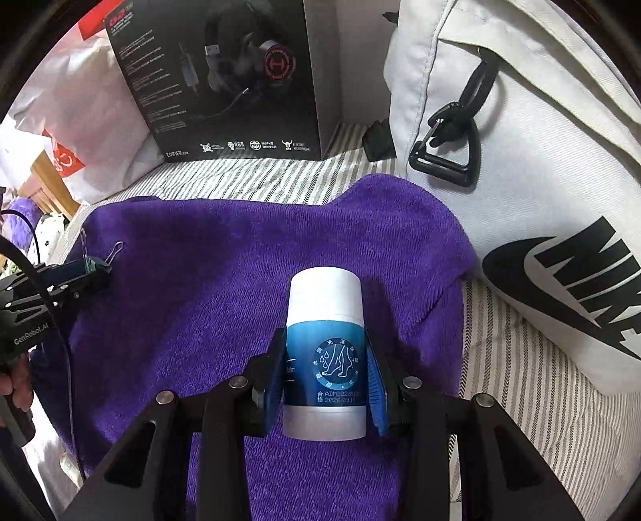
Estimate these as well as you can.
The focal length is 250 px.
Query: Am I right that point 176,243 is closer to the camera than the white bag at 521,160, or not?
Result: No
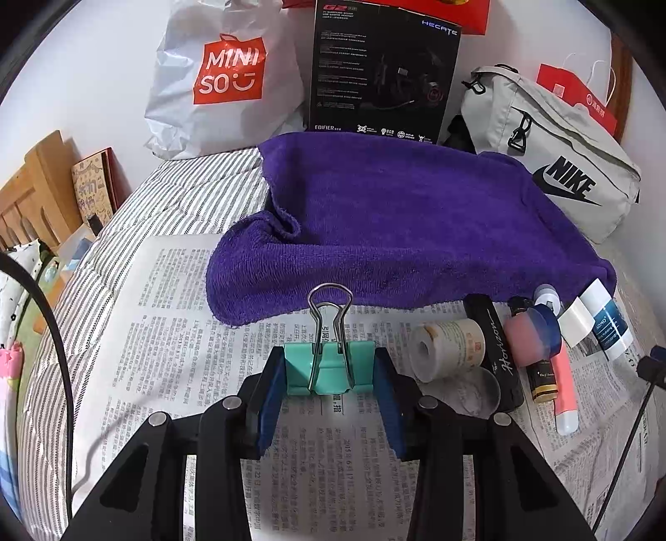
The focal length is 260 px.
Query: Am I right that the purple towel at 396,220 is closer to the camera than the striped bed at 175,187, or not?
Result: Yes
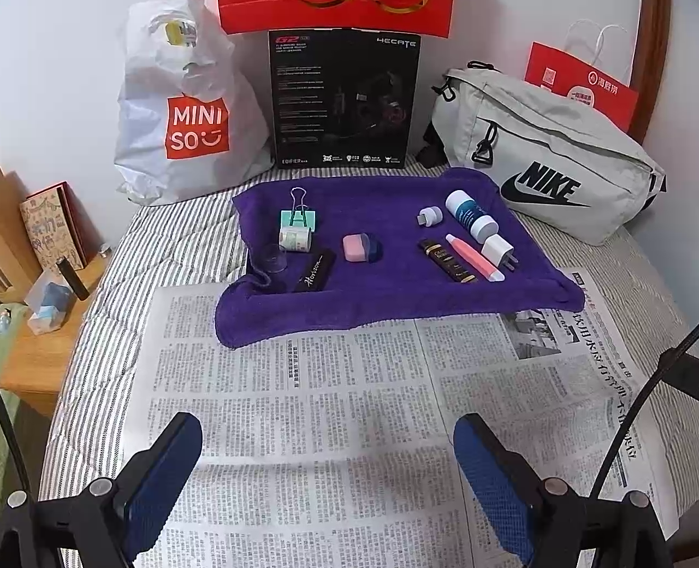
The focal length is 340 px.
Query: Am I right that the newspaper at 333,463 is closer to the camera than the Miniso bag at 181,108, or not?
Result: Yes
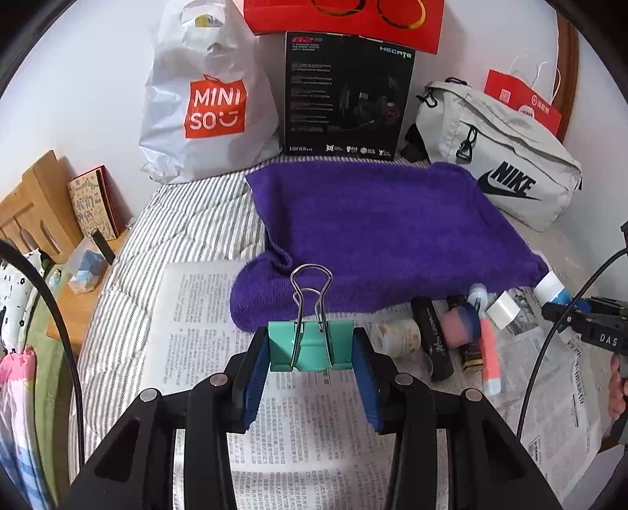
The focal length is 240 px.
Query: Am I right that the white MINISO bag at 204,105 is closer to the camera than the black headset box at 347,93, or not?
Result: Yes
